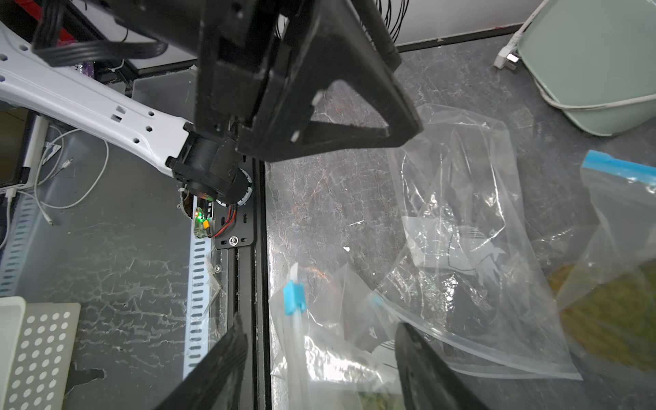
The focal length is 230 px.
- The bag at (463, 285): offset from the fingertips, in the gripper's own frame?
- right 21.4 cm, then down 17.1 cm, then forward 19.8 cm
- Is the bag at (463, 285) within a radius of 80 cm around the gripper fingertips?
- yes
